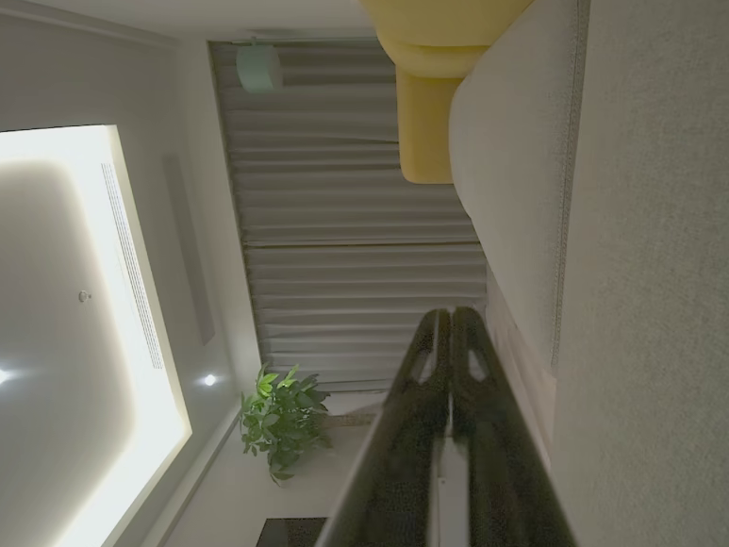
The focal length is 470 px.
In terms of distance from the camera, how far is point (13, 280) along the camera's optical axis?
95.23 inches

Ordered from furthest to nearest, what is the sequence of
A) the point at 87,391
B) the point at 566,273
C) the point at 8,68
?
the point at 87,391
the point at 8,68
the point at 566,273

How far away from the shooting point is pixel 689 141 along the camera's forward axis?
18.7 centimetres

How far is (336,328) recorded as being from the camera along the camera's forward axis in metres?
4.22

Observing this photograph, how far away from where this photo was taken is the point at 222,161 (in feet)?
12.60

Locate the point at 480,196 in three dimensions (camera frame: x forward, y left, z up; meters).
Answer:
(1.111, -0.282, 0.188)

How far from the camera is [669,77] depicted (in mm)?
205

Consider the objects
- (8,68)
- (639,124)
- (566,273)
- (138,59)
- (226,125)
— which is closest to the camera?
(639,124)

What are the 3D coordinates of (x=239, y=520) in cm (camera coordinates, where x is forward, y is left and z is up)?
(320.4, 82.0, -163.7)

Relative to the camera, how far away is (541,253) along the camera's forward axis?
1.977 feet

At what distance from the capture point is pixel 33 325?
99.15 inches

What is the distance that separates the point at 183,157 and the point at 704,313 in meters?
4.04

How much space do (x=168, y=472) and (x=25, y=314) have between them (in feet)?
5.12

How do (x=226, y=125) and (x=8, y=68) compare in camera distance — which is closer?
(x=8, y=68)

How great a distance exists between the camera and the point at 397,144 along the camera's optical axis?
3653 mm

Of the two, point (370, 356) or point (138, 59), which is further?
point (370, 356)

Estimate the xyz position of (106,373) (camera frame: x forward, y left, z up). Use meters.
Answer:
(3.012, 1.507, -0.598)

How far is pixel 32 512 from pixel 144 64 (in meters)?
2.71

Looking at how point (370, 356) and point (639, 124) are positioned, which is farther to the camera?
point (370, 356)

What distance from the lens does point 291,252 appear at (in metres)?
4.06

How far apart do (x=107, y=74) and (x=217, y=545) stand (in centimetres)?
293.6

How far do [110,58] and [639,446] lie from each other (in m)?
3.54

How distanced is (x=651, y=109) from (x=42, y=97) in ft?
9.96
